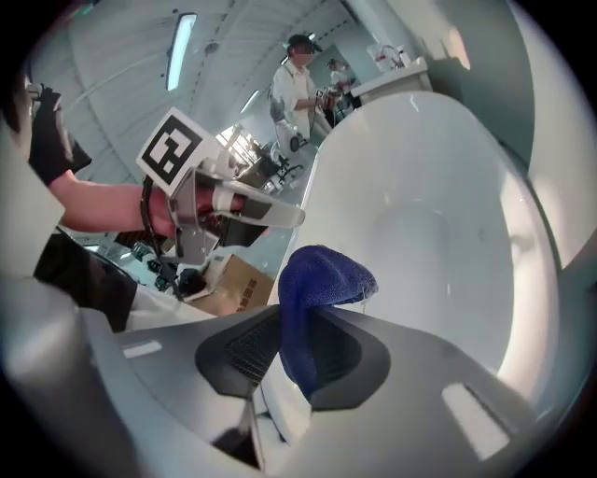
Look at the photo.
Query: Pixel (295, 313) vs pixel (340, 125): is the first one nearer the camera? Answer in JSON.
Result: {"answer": true}
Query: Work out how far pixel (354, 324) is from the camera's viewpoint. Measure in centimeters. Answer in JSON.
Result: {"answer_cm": 6.4}
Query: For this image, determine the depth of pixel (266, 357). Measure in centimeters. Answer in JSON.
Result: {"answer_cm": 8.0}
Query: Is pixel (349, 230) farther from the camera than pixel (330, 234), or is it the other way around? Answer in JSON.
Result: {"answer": "pixel (349, 230)"}
